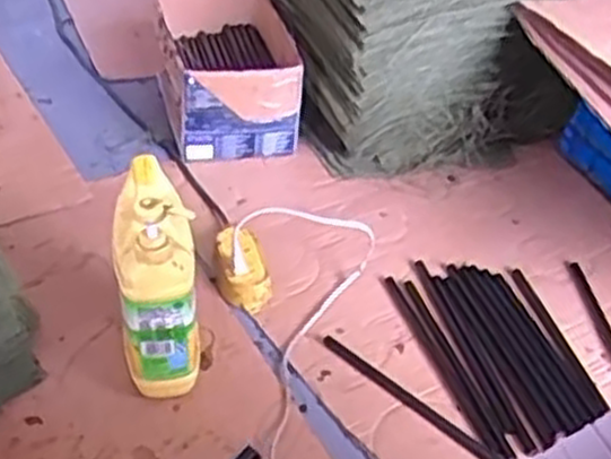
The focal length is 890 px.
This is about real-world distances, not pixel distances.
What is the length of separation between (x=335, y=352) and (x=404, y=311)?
0.11m

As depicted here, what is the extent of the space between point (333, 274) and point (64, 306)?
0.32 metres

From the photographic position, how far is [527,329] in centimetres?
103.3

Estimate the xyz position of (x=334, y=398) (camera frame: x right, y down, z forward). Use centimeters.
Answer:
(3.0, 17.7, 92.9)

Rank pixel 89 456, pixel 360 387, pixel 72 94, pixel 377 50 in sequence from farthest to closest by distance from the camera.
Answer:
pixel 72 94 → pixel 377 50 → pixel 360 387 → pixel 89 456

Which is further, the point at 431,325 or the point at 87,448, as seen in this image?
the point at 431,325

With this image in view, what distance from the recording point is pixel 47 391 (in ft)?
2.99

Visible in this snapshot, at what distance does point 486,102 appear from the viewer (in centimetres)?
125.3

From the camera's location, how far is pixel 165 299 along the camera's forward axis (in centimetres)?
81.5

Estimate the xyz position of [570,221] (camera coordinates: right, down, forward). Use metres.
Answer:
(0.342, -0.010, 1.186)

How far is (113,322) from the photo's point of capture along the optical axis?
3.228ft

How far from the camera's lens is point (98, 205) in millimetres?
1155

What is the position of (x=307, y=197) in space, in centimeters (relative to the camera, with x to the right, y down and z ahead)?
(0.2, -4.3, 121.7)

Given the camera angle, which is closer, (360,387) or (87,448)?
(87,448)

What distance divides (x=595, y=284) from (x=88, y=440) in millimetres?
631

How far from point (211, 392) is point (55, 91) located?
26.93 inches

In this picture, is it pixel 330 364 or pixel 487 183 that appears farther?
pixel 487 183

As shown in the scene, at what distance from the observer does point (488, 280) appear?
1.08 m

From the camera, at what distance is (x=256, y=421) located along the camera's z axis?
89.6 centimetres

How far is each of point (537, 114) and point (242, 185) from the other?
426 millimetres

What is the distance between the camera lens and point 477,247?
1138mm

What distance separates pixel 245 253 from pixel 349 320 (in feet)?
0.49

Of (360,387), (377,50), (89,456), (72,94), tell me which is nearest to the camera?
(89,456)
